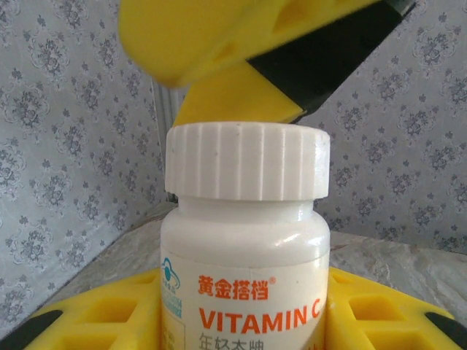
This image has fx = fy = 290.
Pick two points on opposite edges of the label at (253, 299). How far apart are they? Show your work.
True size ~ 3.8 cm
Edge pixels: (162, 299), (325, 299)
Size in pixels = 325 - 162 = 163 px
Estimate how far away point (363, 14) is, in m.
0.102
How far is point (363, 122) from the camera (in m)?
0.572
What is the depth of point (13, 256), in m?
0.405
